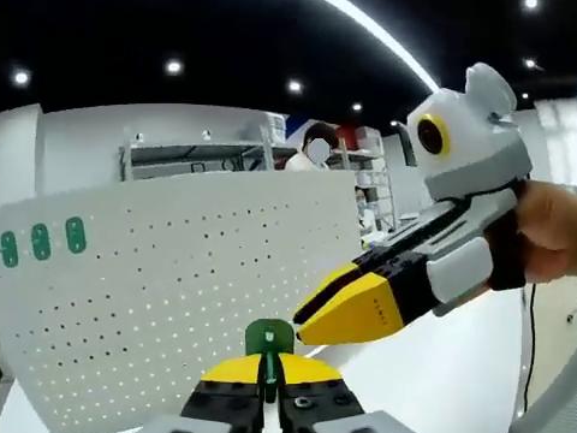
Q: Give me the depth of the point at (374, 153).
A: Roughly 461.2 cm from the viewpoint.
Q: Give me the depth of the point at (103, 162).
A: Roughly 211.9 cm from the viewpoint.
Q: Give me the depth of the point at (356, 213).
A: Roughly 58.3 cm from the viewpoint.
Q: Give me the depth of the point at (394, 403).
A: Roughly 28.2 cm from the viewpoint.
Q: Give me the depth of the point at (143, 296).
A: Roughly 28.0 cm from the viewpoint.
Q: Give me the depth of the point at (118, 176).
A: Roughly 222.6 cm from the viewpoint.
